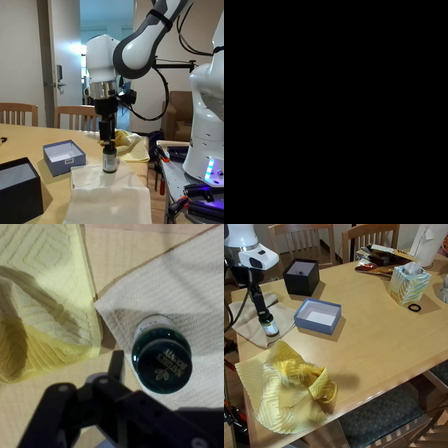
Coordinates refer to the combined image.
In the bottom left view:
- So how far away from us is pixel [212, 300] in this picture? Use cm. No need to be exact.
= 24
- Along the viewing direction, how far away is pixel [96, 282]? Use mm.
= 260
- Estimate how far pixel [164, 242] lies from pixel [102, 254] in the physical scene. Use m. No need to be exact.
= 0.07
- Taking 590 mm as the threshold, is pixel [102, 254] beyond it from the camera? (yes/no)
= no
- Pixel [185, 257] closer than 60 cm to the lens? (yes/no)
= yes
